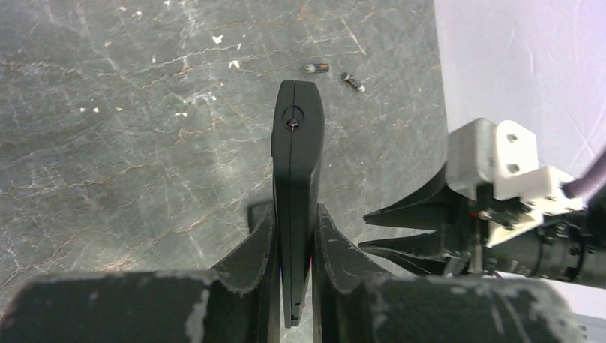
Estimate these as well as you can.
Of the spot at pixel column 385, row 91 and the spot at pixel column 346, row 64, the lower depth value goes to the spot at pixel column 346, row 64.
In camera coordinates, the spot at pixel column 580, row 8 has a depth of five hundred eighty-nine millimetres.
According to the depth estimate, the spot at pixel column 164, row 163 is two hundred thirty-three millimetres from the camera.
